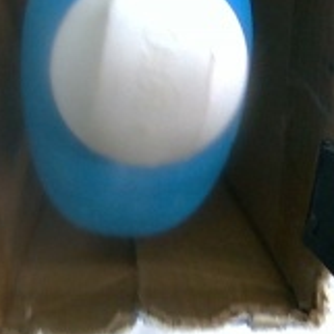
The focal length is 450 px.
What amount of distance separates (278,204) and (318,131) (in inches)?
1.58

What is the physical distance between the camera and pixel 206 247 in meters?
0.151

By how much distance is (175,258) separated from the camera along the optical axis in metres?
0.145

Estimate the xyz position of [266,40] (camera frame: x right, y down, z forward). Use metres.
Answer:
(0.029, -0.039, 0.144)

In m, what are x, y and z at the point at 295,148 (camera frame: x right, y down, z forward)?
(0.033, -0.005, 0.129)

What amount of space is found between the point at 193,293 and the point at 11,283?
0.055 meters

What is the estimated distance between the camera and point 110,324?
0.125m

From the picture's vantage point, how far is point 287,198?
0.138 m

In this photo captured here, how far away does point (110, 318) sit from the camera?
12.7 centimetres

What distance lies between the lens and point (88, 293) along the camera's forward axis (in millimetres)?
135

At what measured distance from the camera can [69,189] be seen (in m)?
0.105

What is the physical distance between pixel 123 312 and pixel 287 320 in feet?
0.140

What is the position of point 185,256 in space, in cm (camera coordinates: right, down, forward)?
(0.5, 2.8, 14.6)

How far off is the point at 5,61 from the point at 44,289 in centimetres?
7.8

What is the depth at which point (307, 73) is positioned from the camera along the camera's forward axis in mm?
124

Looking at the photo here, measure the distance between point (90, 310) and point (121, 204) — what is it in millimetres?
41

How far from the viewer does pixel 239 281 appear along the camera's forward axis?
0.455ft
